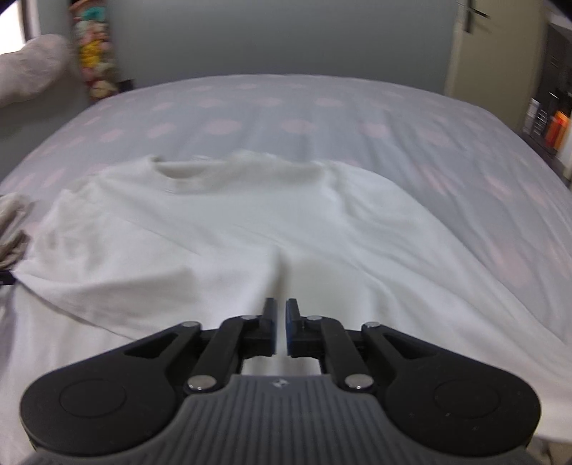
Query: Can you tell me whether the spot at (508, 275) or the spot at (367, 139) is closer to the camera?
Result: The spot at (508, 275).
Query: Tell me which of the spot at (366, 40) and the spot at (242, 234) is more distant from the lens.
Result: The spot at (366, 40).
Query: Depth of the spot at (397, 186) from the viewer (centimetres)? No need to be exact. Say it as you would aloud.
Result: Thirty-one centimetres.
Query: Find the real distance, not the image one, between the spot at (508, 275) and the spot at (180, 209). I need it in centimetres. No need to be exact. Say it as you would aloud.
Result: Forty-two centimetres.
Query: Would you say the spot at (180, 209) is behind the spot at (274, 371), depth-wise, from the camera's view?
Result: Yes.
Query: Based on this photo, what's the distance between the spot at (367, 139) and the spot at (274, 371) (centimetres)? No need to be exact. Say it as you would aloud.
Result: Forty-two centimetres.
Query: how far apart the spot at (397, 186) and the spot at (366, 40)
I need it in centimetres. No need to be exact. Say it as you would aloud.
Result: One hundred thirty-eight centimetres.
